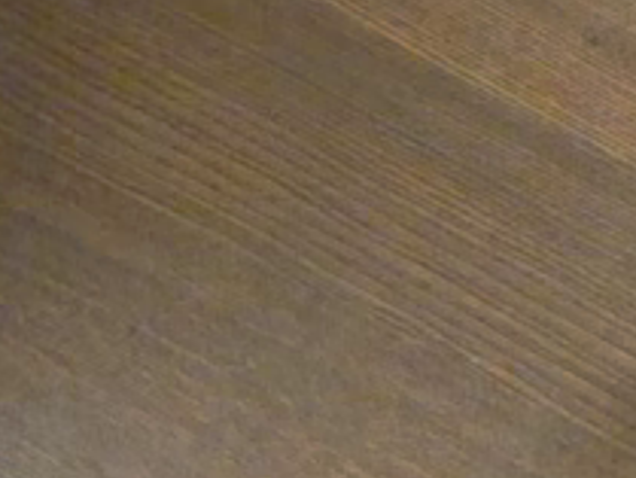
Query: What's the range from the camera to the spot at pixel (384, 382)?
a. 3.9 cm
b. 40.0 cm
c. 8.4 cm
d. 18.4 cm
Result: b
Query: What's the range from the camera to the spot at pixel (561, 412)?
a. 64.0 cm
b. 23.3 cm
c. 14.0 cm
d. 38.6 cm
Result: d
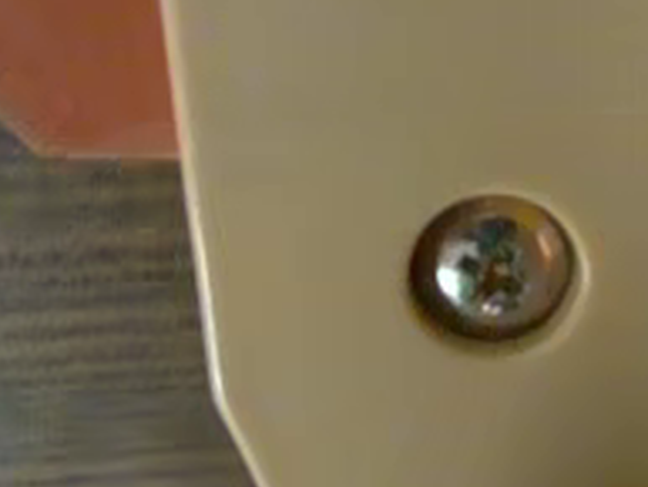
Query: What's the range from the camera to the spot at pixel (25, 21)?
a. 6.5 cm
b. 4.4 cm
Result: a
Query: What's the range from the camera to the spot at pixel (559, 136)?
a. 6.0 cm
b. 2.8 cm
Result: a
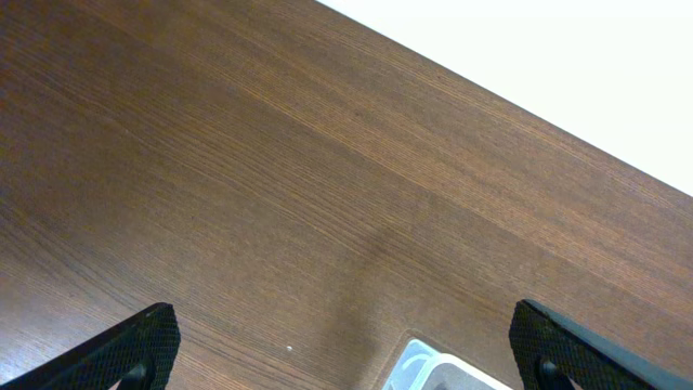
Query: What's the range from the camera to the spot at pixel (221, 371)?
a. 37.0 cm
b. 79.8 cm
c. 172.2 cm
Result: a
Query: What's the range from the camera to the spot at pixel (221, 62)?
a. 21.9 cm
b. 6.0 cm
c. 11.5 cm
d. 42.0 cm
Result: d
